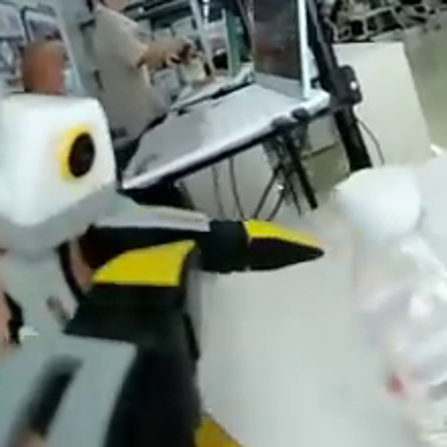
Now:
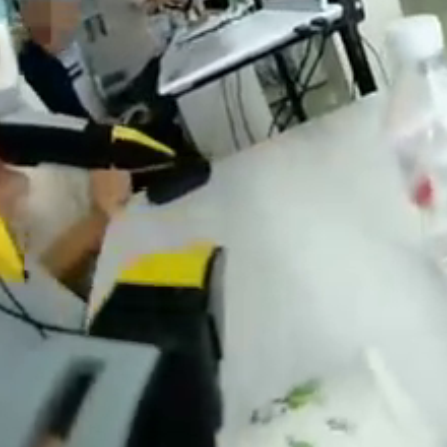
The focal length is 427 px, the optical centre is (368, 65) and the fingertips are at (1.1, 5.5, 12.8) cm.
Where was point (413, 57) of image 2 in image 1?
[379, 232]
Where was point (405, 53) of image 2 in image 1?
[370, 227]
